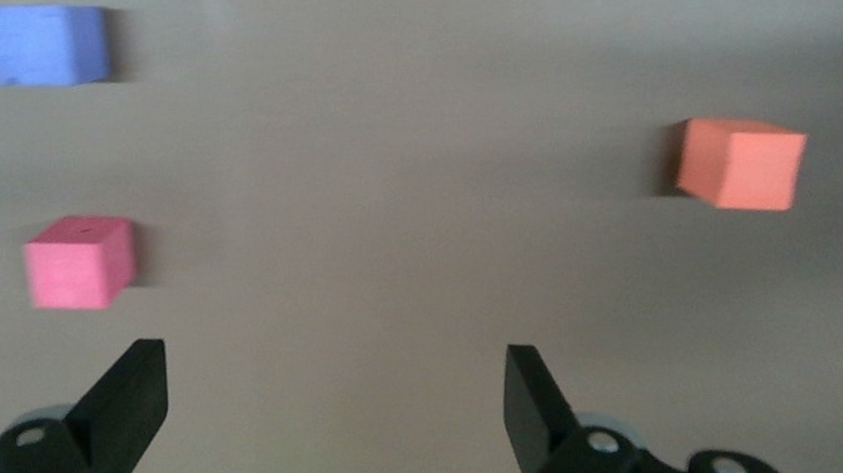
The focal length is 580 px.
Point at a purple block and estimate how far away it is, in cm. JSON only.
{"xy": [45, 45], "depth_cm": 42.4}
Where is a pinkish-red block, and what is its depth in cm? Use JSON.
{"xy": [79, 261], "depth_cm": 46.8}
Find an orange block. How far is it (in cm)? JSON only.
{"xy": [741, 163], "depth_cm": 44.8}
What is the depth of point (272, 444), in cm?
58.7
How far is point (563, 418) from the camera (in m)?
0.116
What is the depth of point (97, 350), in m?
0.557
